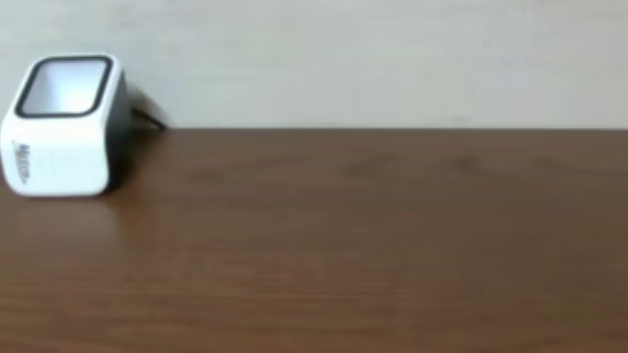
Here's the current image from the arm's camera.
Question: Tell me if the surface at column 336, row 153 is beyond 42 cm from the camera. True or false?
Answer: True.

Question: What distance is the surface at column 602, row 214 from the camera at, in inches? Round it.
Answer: It's 18 in away.

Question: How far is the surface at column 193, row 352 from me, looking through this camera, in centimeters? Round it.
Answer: Maybe 34 cm.

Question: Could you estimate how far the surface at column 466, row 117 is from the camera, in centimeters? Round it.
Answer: It's roughly 60 cm from the lens.

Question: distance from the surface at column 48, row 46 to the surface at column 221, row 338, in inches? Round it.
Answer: About 15 in.

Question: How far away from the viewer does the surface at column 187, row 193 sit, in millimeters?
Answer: About 501 mm from the camera.

